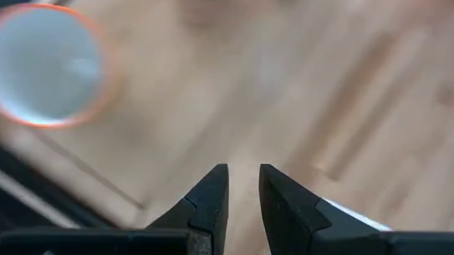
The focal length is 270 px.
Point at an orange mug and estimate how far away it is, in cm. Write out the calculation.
Location: (35, 47)
Edge pixels: (13, 6), (60, 126)
Span in pixels = √((60 - 13)² + (126 - 6)²) = 129 px
Physical span ≈ 8.5 cm
Depth = focal length × physical span / span in pixels = 270 × 8.5 / 129 = 17.8 cm
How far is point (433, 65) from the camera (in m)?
0.43
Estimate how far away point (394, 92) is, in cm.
41.4
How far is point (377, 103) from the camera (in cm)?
40.8
